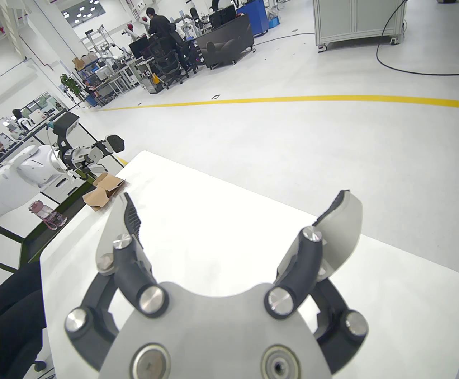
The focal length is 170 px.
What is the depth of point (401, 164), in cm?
93.2
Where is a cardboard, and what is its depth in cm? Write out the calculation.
Location: (107, 185)
Edges: (90, 206), (114, 175)
Apparent size = √((114 - 90)² + (206 - 175)²) = 39 px
Physical size ≈ 13.5 cm
Distance from the camera = focal length × physical size / apparent size = 170 × 13.5 / 39 = 58.8 cm
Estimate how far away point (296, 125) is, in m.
1.52
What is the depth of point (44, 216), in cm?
77.9
